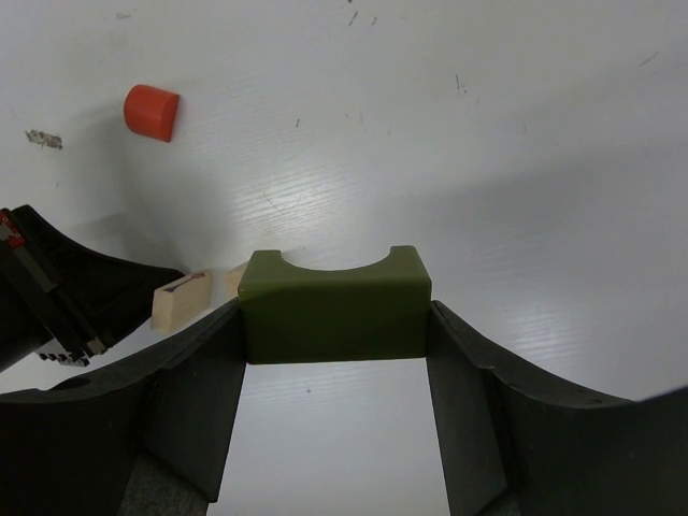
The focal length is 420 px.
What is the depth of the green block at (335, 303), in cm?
13.0
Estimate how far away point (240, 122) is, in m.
0.312
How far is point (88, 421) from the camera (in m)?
0.058
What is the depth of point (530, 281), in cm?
31.0
